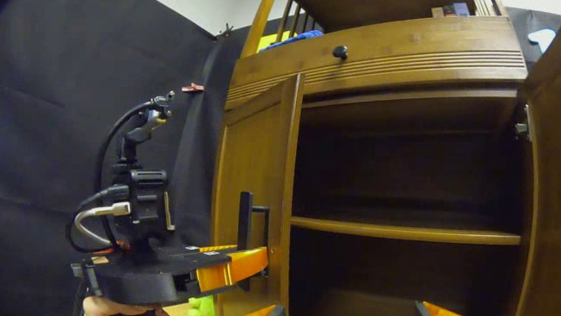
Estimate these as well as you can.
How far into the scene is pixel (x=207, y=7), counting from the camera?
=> I'd say 186 centimetres.
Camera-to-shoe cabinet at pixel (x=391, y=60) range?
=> Roughly 38 centimetres from the viewpoint.
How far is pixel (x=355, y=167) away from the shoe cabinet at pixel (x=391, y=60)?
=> Straight line: 41 centimetres.
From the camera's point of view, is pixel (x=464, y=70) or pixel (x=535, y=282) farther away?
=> Pixel (x=464, y=70) is further away.
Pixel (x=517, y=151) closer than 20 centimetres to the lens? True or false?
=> False.
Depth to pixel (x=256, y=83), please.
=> 55 centimetres or so.
